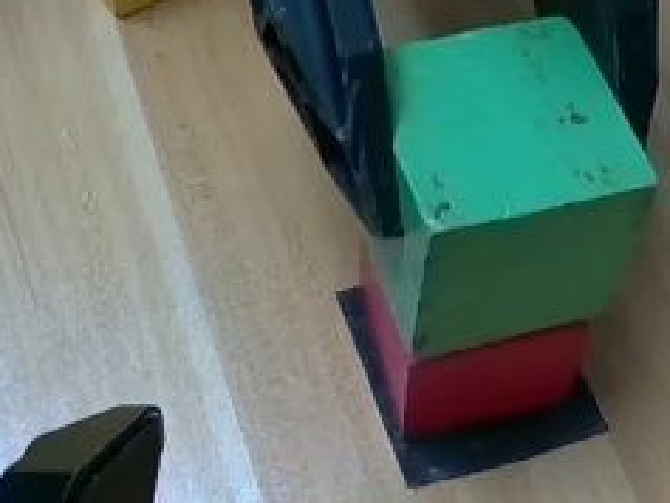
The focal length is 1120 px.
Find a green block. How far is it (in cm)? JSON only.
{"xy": [527, 182], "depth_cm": 18.7}
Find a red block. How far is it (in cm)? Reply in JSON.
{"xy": [450, 394], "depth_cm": 24.3}
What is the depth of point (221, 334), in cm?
27.1
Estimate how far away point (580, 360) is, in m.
0.245
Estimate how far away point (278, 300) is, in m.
0.276
